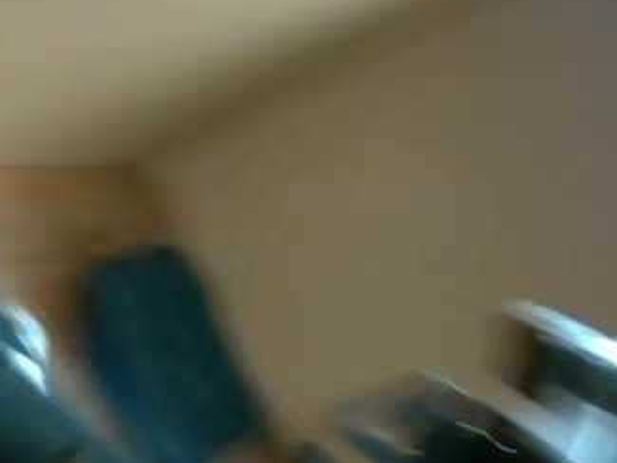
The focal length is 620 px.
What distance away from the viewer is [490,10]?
0.776m

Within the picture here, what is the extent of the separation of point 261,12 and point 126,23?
0.484ft

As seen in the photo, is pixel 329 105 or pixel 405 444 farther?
pixel 329 105

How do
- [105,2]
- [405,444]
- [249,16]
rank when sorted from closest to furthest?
1. [405,444]
2. [105,2]
3. [249,16]

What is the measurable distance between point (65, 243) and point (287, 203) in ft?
1.067

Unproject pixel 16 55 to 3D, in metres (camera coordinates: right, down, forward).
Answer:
(-0.231, -0.140, 0.460)

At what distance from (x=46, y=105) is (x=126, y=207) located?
29.1 centimetres

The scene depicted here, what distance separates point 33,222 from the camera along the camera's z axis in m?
0.675

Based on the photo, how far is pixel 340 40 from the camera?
2.570ft

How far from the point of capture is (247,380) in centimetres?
87.1

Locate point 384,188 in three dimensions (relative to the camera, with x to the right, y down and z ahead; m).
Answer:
(0.095, -0.056, 0.845)

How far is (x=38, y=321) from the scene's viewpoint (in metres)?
0.616

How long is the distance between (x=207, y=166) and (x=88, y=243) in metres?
0.251

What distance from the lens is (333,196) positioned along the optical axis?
0.870 metres

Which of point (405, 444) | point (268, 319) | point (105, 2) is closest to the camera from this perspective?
point (405, 444)

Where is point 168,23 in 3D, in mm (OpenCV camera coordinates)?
(-123, -182, 532)

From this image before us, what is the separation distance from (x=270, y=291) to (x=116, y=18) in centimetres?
51.2

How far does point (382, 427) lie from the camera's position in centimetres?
34.2

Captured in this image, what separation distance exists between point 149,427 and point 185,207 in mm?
379

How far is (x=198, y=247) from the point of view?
3.094 feet

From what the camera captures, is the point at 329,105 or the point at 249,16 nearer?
the point at 249,16

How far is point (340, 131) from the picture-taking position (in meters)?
0.859

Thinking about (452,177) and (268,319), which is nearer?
(452,177)
